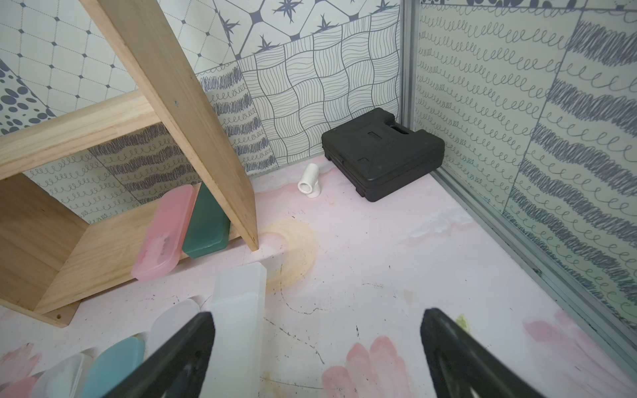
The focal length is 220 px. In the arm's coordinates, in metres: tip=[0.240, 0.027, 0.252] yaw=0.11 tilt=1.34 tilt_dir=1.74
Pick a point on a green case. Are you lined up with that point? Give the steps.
Green case: pixel (209, 227)
Spot straight below the gripper: below the picture
Gap right in the picture: about -0.230 m
Gap up in the picture: about 0.224 m
Picture right, in the arm's axes = (cos(yaw), sin(yaw)) = (cos(0.11), sin(0.11)) = (0.994, 0.110)
Picture up, in the arm's axes = (-sin(yaw), cos(yaw)) = (-0.110, 0.994)
Move = gap right * picture right + gap up * picture up = -0.230 * (0.994, 0.110) + 0.224 * (-0.110, 0.994) = (-0.253, 0.197) m
Target = tip + move = (0.240, 0.027) + (-0.253, 0.197) = (-0.013, 0.224) m
Distance to move = sqrt((-0.253)^2 + 0.197^2) = 0.321 m
Lined up (within 0.02 m)? 0.321 >= 0.02, so no
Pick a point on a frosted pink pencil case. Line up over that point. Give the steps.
Frosted pink pencil case: pixel (160, 252)
Spot straight below the gripper: below the picture
Gap right in the picture: about -0.315 m
Gap up in the picture: about 0.192 m
Picture right, in the arm's axes = (cos(yaw), sin(yaw)) = (cos(0.11), sin(0.11)) = (0.994, 0.110)
Picture up, in the arm's axes = (-sin(yaw), cos(yaw)) = (-0.110, 0.994)
Move = gap right * picture right + gap up * picture up = -0.315 * (0.994, 0.110) + 0.192 * (-0.110, 0.994) = (-0.334, 0.156) m
Target = tip + move = (0.240, 0.027) + (-0.334, 0.156) = (-0.094, 0.183) m
Distance to move = sqrt((-0.334)^2 + 0.156^2) = 0.369 m
Lined up before the move (within 0.02 m)? 0.369 >= 0.02, so no
